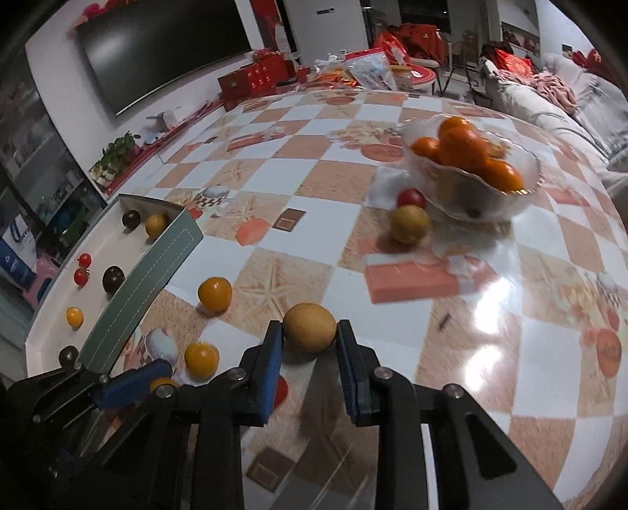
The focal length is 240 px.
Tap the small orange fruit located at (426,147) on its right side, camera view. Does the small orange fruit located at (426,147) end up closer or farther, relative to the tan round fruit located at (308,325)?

Closer

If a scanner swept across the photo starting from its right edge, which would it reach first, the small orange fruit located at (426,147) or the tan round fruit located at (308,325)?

The small orange fruit

